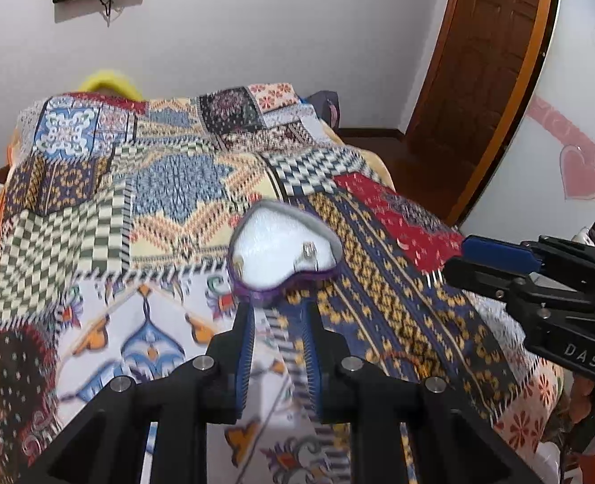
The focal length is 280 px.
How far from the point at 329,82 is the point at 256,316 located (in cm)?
164.1

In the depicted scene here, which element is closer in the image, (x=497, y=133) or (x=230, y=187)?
(x=230, y=187)

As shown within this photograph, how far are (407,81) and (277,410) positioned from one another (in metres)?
2.211

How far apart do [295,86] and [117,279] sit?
1.528 m

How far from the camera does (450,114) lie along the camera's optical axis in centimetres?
157.0

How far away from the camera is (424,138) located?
6.066ft

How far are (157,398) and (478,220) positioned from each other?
1348 mm

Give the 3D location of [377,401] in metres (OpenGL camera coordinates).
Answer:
(0.022, -0.043, -0.063)

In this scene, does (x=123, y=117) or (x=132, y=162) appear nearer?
(x=132, y=162)

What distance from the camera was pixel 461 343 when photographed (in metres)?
0.207

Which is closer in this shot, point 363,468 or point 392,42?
point 363,468

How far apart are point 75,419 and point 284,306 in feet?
0.633

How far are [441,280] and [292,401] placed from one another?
0.629ft

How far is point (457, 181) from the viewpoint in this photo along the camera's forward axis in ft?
5.434

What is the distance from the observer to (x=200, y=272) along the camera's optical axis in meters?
0.235

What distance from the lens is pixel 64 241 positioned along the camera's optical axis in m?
0.234

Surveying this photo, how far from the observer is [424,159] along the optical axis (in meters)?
1.901

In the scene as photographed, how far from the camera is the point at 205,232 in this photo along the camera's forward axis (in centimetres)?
25.9

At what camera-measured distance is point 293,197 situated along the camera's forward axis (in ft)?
1.068

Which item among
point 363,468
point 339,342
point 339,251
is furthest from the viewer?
point 339,251

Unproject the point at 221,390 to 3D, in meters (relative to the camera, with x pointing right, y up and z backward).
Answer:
(-0.021, -0.043, -0.069)

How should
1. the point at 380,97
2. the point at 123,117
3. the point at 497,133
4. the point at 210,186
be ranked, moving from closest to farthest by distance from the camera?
the point at 210,186 → the point at 123,117 → the point at 497,133 → the point at 380,97

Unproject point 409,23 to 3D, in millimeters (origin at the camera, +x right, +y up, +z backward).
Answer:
(791, 1469, -1313)
